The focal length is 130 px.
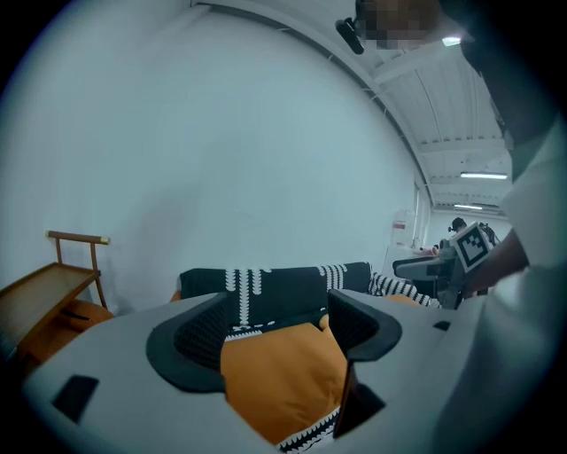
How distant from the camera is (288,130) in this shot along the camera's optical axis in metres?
0.69

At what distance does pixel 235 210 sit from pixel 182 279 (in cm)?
39.3

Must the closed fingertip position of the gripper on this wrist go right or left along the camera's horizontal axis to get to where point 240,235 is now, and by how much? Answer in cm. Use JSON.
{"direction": "left", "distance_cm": 20.0}

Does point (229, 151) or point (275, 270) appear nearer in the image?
point (229, 151)

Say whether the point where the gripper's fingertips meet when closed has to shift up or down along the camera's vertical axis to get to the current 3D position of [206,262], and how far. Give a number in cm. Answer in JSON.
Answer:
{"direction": "down", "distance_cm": 11.1}

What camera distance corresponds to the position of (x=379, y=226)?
1.28 meters

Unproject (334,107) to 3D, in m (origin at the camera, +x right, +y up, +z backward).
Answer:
(0.449, 0.996, -0.844)

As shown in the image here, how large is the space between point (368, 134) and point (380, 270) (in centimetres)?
160.8

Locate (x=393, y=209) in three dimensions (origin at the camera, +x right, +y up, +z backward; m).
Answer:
(1.491, 0.235, -1.443)

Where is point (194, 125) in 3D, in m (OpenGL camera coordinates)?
(-0.398, 0.475, -0.467)

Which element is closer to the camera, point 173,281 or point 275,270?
point 173,281

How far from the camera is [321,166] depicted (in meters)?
0.82

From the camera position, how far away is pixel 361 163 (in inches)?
40.83

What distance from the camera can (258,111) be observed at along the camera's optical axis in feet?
1.95

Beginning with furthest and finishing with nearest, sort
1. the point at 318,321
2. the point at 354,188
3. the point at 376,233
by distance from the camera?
1. the point at 376,233
2. the point at 354,188
3. the point at 318,321

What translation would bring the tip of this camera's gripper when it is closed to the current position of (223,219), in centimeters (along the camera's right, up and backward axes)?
(-26.8, 9.1, -47.6)

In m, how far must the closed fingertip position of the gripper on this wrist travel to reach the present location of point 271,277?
0.60

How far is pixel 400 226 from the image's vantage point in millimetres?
1366

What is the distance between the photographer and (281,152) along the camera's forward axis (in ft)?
2.24

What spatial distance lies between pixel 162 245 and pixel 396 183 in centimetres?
243.5

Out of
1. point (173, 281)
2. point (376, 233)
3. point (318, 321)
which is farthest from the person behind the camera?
point (376, 233)

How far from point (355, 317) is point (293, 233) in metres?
0.71

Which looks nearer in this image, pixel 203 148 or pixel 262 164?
pixel 203 148

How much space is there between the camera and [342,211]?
94.9 centimetres

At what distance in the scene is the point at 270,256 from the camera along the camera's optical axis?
2.339 ft

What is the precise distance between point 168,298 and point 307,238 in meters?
0.82

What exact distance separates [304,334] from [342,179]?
1.00 metres
